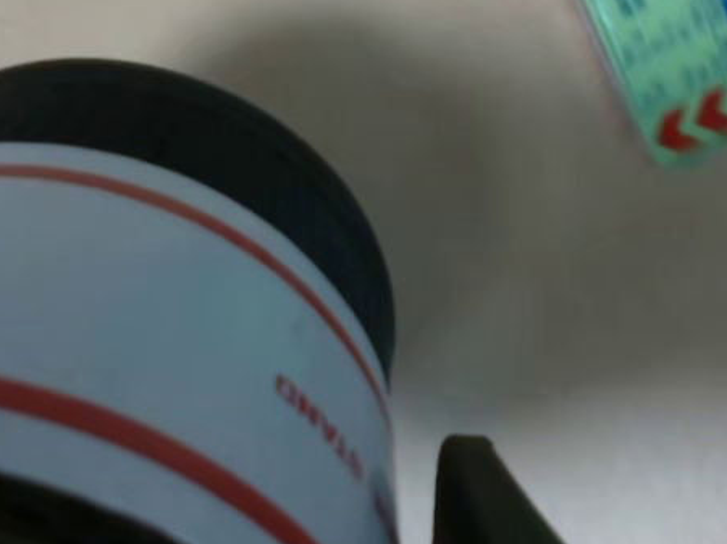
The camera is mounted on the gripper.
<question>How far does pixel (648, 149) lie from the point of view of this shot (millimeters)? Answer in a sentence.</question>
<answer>Pixel (648, 149) sits 187 mm from the camera.</answer>
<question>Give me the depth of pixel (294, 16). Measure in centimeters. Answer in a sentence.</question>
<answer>Measured from the camera, pixel (294, 16) is 19.8 cm away.</answer>
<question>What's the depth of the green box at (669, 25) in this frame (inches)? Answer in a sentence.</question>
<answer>Along the camera's viewing axis, the green box at (669, 25) is 7.1 in out.</answer>
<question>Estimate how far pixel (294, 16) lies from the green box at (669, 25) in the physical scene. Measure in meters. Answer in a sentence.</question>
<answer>From the green box at (669, 25) to pixel (294, 16) it is 0.072 m.</answer>
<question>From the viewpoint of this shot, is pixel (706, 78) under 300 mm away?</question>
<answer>Yes.</answer>
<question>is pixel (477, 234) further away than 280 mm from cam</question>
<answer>No.</answer>
